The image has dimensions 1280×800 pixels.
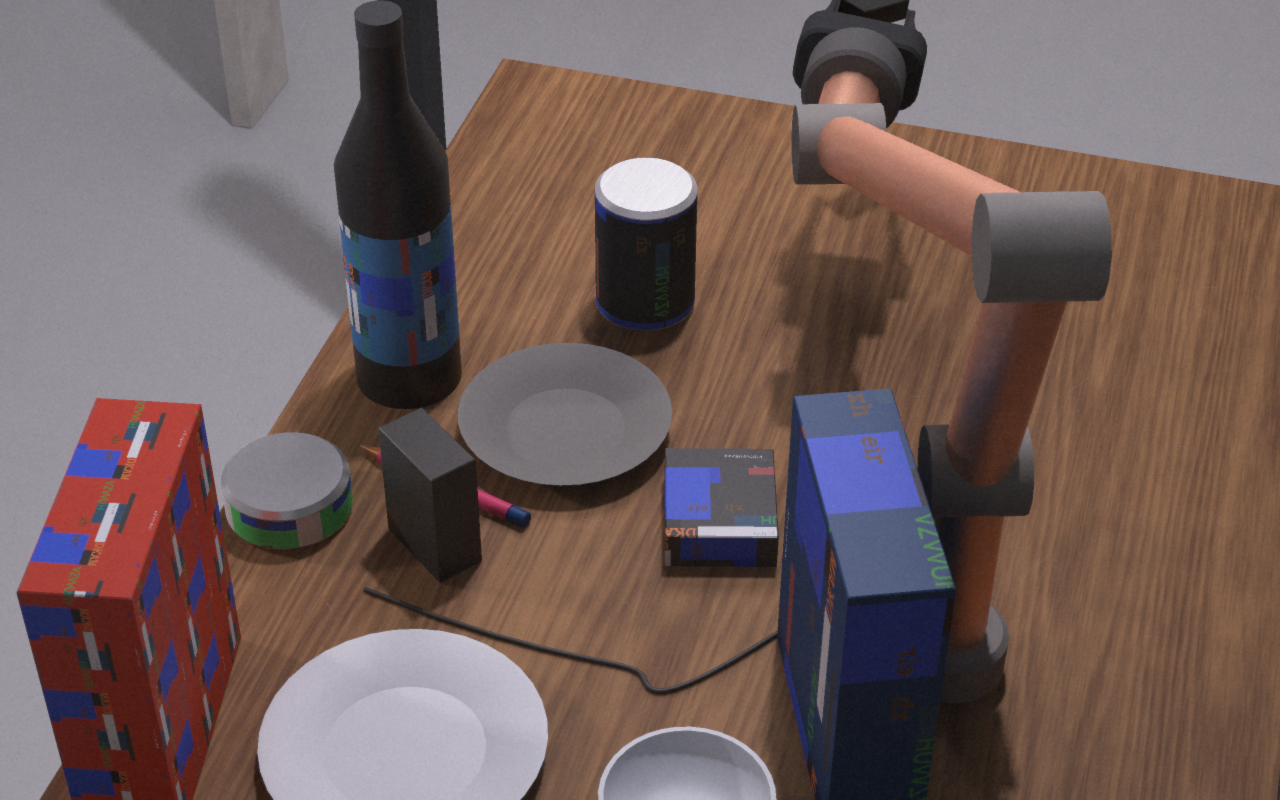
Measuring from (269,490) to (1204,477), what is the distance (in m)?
0.635

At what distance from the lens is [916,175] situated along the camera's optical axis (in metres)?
1.230

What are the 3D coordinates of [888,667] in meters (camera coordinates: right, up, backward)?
(0.133, -0.144, -1.175)

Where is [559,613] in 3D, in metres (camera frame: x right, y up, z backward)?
(-0.052, -0.137, -1.405)

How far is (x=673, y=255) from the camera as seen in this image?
1.574 m

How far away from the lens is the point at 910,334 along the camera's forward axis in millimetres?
1618

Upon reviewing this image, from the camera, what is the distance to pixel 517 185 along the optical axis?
1.757 m

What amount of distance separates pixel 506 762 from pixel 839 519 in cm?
26.9

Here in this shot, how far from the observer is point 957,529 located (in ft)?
4.162

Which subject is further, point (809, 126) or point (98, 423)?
point (809, 126)

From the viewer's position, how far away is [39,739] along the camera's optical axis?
8.177 ft

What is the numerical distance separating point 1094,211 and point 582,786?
1.566ft

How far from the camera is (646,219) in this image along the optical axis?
1546mm

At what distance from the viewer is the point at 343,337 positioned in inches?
63.48

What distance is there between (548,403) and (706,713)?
11.88 inches

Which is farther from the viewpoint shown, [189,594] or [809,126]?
[809,126]

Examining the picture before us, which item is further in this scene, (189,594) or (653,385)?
(653,385)
